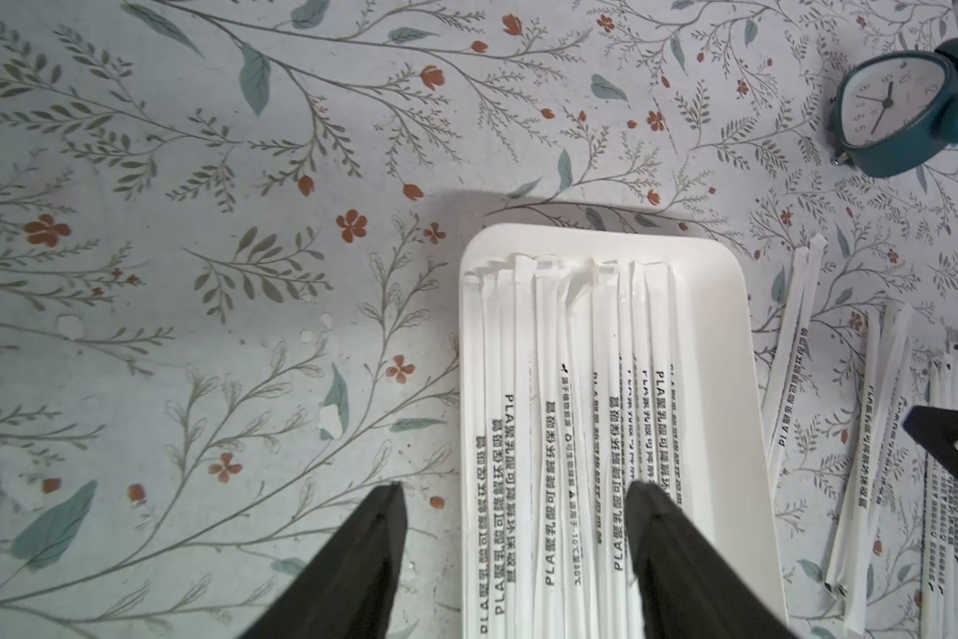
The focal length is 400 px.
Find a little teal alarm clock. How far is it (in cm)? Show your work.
Pixel: (906, 107)
Edges: (911, 50), (943, 147)
Size in pixels = √((943 - 911)² + (147 - 50)²) = 102 px
True size ≈ 8.0 cm
Distance = focal length × true size / size in pixels = 400 × 8.0 / 102 = 31.4 cm
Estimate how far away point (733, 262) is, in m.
0.256
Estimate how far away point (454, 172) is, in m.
0.245
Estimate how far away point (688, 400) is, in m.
0.262
